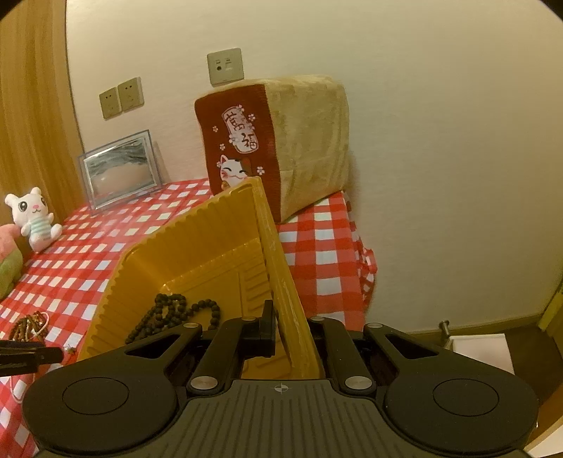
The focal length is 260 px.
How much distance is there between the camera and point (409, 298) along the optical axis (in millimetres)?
811

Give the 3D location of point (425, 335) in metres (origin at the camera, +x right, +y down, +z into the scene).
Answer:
(0.581, 0.370, 0.903)

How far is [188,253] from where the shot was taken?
11.65 inches

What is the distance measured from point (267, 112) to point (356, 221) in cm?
44.6

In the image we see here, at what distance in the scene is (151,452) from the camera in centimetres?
3.1

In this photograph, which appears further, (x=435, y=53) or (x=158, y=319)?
(x=435, y=53)

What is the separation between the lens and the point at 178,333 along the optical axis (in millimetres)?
83

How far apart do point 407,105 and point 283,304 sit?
1.974 feet

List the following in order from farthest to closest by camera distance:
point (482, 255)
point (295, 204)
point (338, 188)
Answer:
point (482, 255), point (338, 188), point (295, 204)

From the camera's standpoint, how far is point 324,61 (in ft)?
1.582

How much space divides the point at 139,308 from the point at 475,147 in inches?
30.73

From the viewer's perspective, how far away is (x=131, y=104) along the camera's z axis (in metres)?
0.575

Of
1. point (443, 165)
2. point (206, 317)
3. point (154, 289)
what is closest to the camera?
point (206, 317)

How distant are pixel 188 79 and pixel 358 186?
512 mm

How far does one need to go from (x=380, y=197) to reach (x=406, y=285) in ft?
1.075

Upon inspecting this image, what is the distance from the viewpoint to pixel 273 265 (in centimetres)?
14.5

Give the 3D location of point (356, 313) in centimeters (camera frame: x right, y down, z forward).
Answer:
(7.6, 7.0, 25.2)

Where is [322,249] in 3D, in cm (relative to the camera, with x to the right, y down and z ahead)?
(5.5, 0.7, 35.0)

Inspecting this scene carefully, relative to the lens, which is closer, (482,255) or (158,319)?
(158,319)

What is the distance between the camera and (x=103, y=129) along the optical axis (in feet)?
2.031

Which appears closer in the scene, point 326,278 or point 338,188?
point 326,278

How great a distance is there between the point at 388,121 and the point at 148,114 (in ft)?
2.030

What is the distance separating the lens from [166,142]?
0.631 meters
